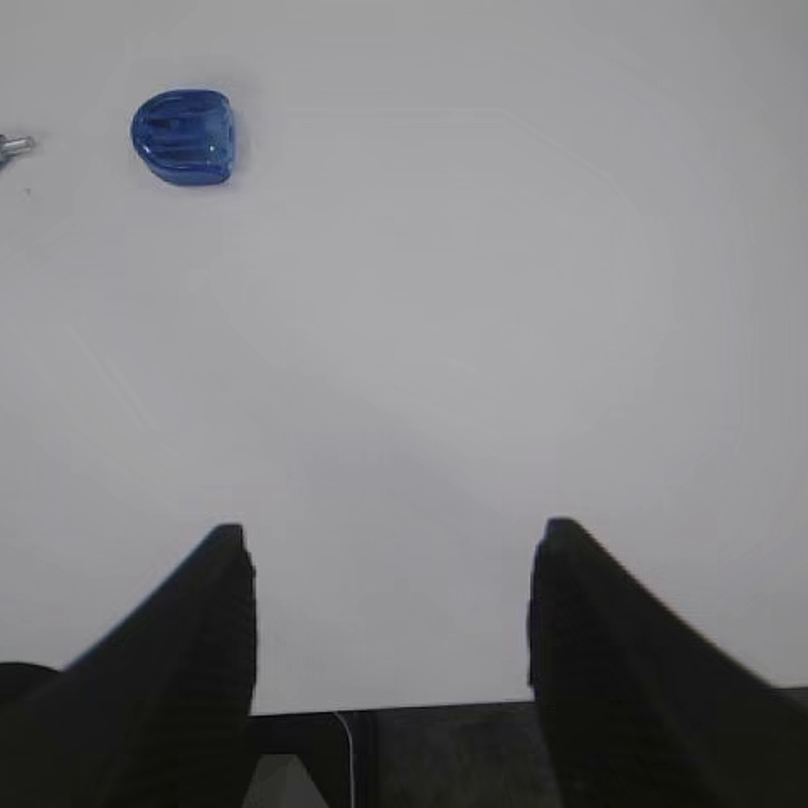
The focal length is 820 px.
The side of the gripper that the blue pencil sharpener at 187,138 is on is the left.
The approach-axis offset between the TCP and the blue pencil sharpener at 187,138 is 10 inches.
